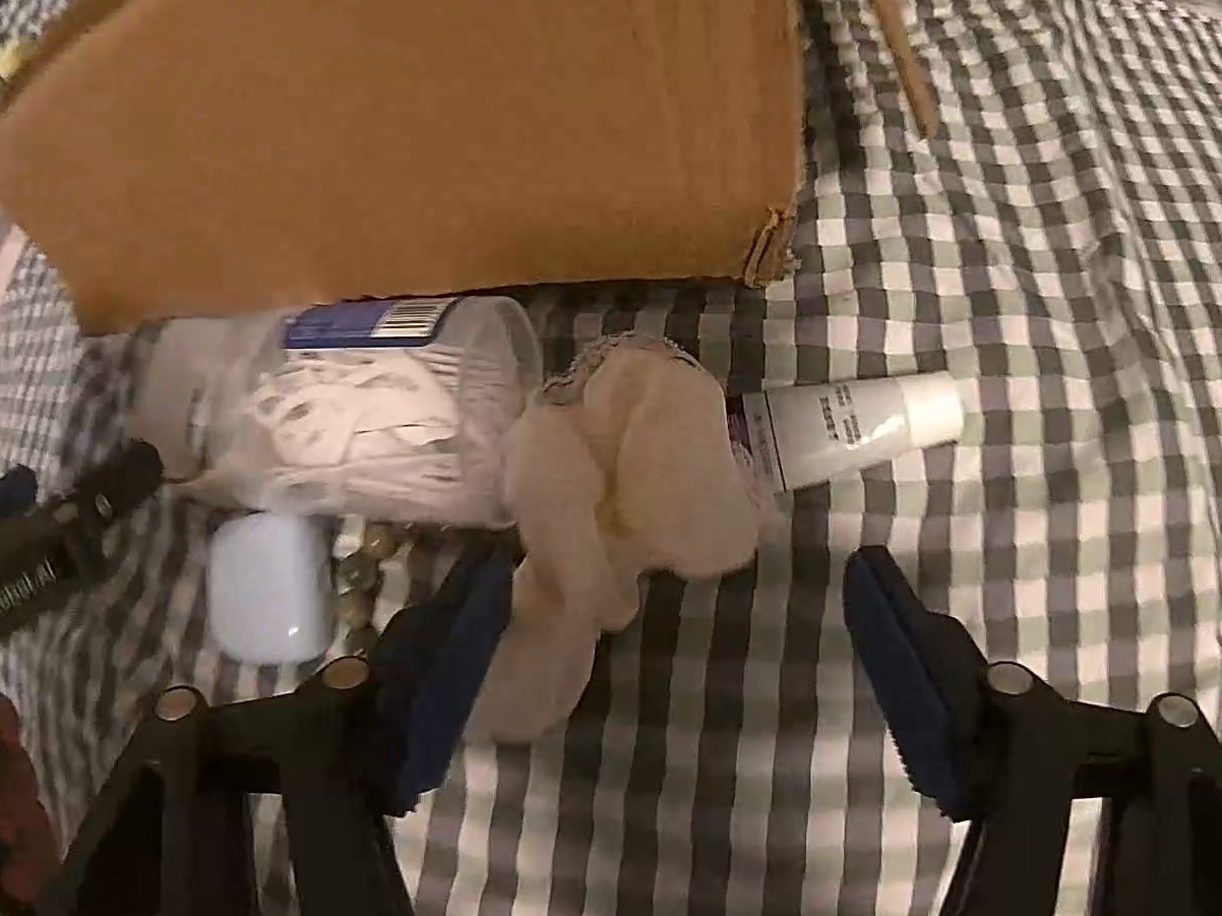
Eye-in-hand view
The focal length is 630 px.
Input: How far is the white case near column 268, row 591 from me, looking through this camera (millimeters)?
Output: About 149 mm from the camera.
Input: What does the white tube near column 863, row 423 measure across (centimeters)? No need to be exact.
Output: About 2 cm across.
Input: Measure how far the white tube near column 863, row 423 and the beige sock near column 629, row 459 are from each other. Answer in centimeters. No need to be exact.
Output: Looks like 6 cm.
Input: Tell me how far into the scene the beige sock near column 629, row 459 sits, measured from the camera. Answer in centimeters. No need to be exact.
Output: Somewhere near 14 cm.
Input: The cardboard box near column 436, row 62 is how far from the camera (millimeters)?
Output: Approximately 94 mm.
